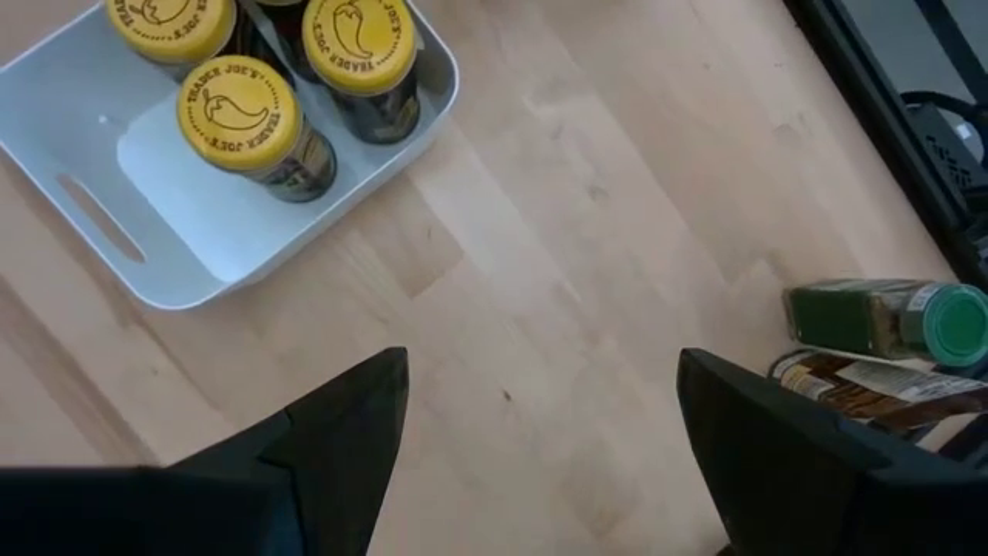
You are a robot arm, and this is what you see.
After the yellow lid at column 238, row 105 and the green-lidded jar at column 889, row 318 trade places, the green-lidded jar at column 889, row 318 ends up on which side of where it started in the image, right or left?
=> left
Which of the green-lidded jar at column 889, row 318 or the yellow lid has the larger y coordinate if y increases downward in the image?
=> the green-lidded jar
